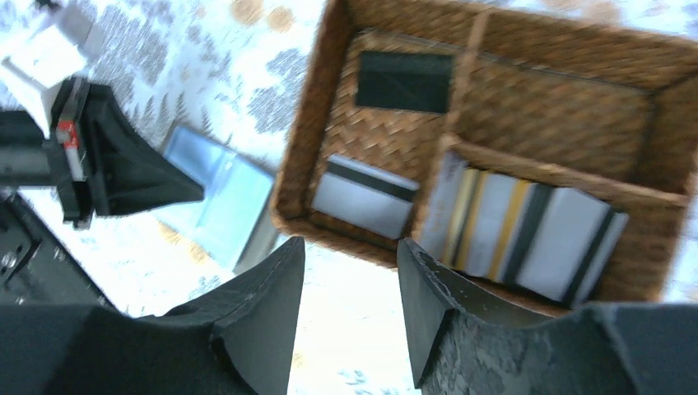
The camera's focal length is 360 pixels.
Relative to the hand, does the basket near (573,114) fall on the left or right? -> right
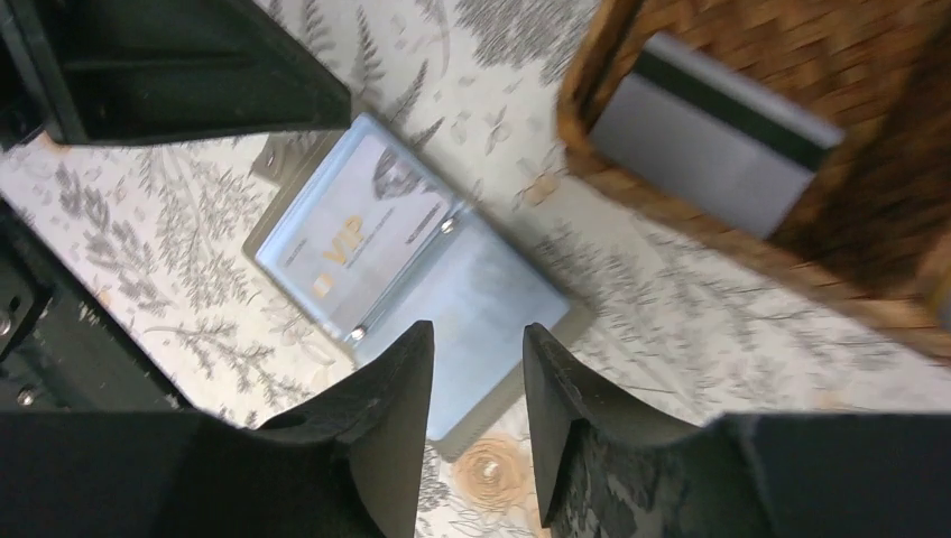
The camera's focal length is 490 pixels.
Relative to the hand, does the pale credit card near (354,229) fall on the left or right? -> left
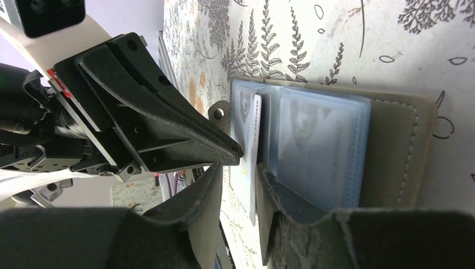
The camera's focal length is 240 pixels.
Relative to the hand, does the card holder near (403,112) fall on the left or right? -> right
